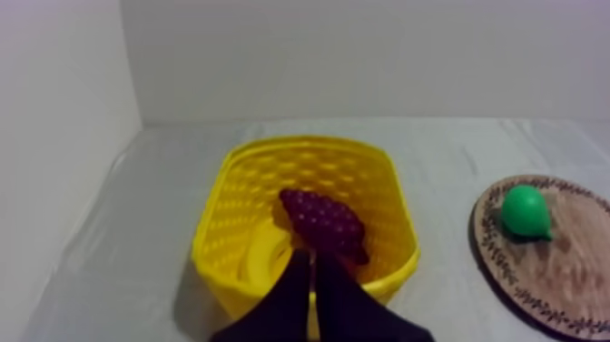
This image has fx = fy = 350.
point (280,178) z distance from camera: 440 mm
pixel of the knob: not visible
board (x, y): (563,274)
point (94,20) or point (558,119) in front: point (94,20)
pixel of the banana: (262,256)
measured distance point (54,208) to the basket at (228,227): 284 mm
